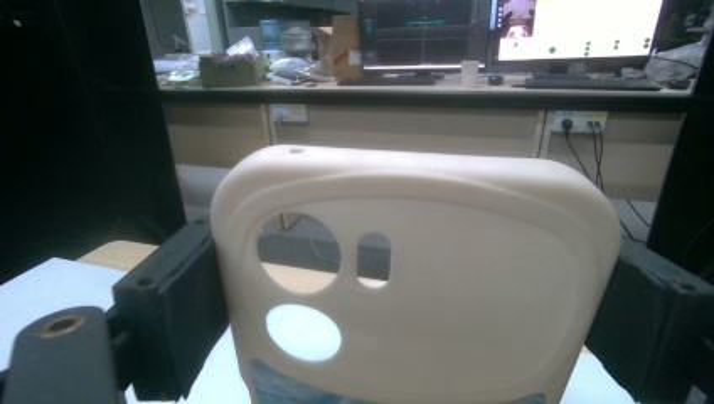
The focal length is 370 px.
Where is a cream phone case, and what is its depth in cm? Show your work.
Pixel: (413, 278)
Endpoints: (221, 274), (610, 274)
Apparent size = 610 − 221 = 389 px
True size ≈ 8.0 cm
Depth = focal length × true size / apparent size = 370 × 8.0 / 389 = 7.6 cm
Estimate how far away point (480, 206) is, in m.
0.067
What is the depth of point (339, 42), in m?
1.791
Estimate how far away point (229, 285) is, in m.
0.082
